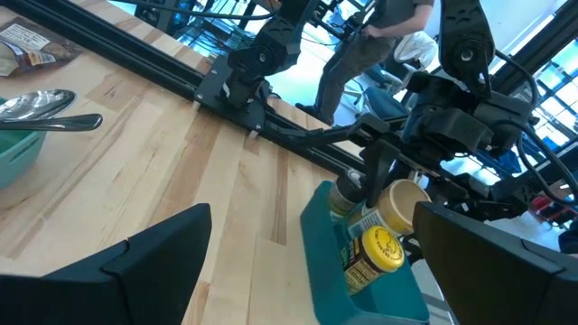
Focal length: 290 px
To grab the can near (x=372, y=255), do I steer left or right?
(A) right (B) left
(A) right
How far is the metal spoon near (x=41, y=104) from my fingertips?
(A) 4.9 inches (B) 22.8 inches (C) 10.6 inches
(C) 10.6 inches
Determine the vertical component, in the gripper camera image, of the can near (x=372, y=255)'s offset from the gripper's pointing line.
(A) down 5.4 inches (B) up 5.4 inches
(A) down 5.4 inches
